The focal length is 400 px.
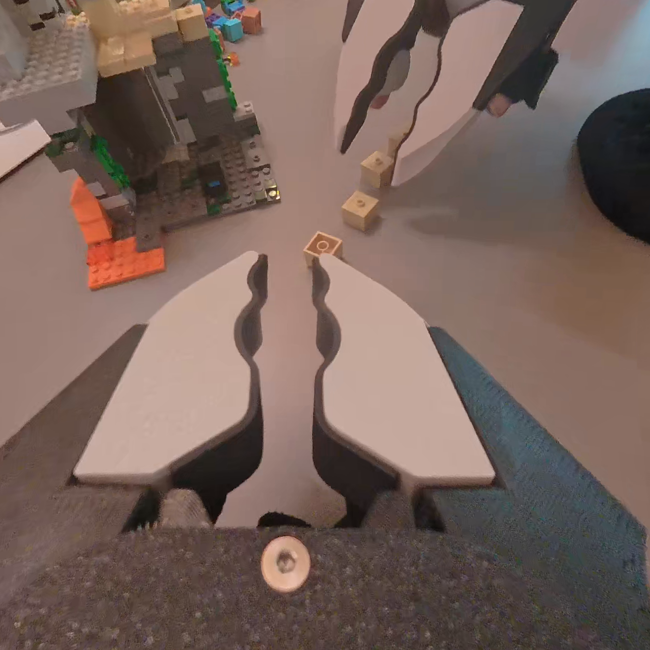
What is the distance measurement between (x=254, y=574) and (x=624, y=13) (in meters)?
0.476

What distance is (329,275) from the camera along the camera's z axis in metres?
0.112

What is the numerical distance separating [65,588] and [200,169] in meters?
0.252

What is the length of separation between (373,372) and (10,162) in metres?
0.373

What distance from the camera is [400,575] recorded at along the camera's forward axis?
0.172ft

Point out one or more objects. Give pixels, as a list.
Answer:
- upturned brick (323,247)

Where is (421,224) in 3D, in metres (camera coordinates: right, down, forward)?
(0.056, -0.062, 0.242)

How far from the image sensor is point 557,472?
7.0 cm

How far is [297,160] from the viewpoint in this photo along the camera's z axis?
0.277m

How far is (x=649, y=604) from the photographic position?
0.187 ft

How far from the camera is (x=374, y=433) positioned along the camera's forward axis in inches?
2.87

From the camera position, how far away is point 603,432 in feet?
0.601

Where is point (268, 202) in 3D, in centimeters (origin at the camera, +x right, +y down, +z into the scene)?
(-3.9, -8.3, 25.7)

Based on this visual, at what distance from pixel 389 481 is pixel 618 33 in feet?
1.379

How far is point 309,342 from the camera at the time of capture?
21.1 centimetres
